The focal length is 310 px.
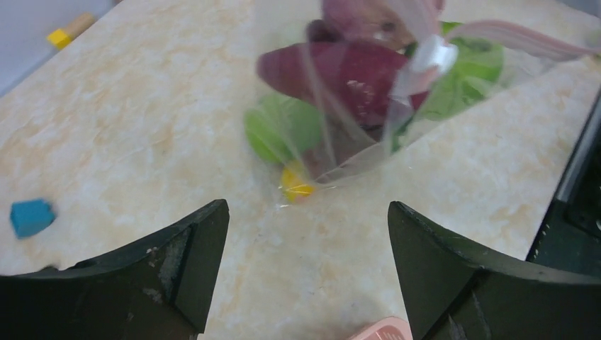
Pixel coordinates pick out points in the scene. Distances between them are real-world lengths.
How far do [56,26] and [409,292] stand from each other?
636mm

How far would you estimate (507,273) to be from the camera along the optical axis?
6.5cm

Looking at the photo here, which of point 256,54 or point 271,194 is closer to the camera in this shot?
point 271,194

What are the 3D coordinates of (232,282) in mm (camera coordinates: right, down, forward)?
(-81, 126, 342)

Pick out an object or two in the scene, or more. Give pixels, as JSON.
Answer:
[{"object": "reddish sweet potato", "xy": [340, 71]}, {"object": "bag", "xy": [425, 107]}]

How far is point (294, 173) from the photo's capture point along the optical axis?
1.160 feet

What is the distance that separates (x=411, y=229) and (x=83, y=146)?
45.6 centimetres

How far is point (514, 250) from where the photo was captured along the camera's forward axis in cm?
34.6

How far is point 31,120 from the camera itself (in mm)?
429

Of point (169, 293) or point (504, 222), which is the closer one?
point (169, 293)

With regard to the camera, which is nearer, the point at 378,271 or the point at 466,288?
the point at 466,288

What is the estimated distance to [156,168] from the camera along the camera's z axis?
0.40m

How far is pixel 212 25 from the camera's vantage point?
1.601 feet

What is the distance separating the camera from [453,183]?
37.9cm

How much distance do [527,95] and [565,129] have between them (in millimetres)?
65

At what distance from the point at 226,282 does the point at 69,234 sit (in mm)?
205

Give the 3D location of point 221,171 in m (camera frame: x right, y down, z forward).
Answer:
(-0.108, 0.002, 0.392)

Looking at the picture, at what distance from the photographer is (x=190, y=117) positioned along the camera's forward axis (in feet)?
1.39
